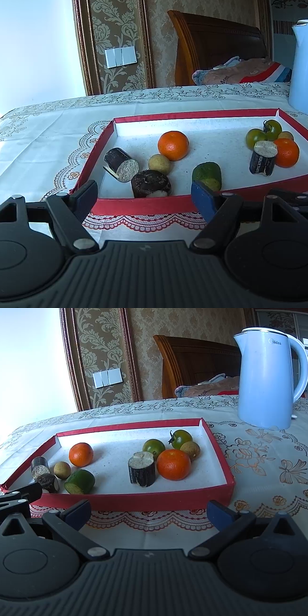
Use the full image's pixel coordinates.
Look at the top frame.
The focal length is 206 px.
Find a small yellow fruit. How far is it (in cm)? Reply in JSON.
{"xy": [159, 163], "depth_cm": 24.3}
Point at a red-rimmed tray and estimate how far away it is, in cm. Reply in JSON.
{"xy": [147, 205], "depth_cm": 18.4}
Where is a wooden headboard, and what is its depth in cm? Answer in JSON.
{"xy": [215, 45], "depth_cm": 134.9}
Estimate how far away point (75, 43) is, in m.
0.782
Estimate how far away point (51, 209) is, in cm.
7.8
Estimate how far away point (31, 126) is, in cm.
47.0
